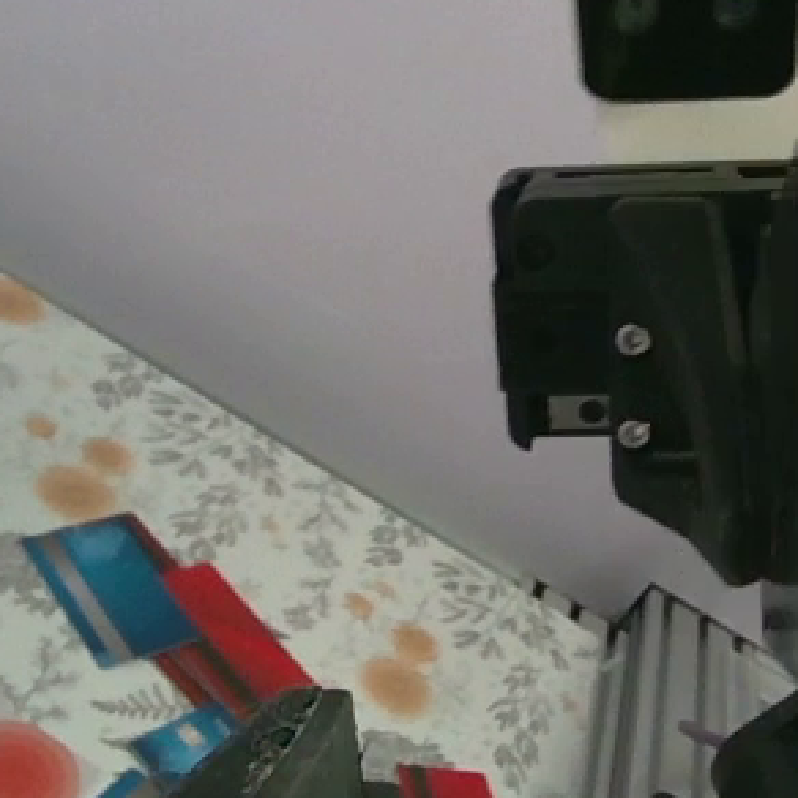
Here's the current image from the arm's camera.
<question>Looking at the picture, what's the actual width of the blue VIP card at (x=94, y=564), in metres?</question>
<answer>It measures about 0.051 m.</answer>
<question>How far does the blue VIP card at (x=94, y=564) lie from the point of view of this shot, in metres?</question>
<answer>Roughly 0.580 m from the viewpoint.</answer>
